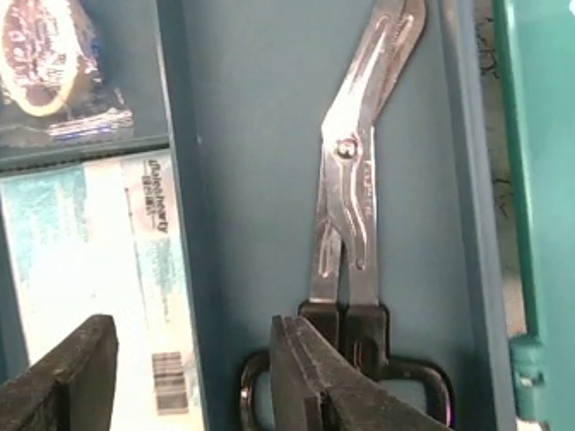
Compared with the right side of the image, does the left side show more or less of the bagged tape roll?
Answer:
more
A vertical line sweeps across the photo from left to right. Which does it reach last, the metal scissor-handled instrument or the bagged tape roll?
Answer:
the metal scissor-handled instrument
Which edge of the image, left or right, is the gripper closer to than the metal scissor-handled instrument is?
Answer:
left
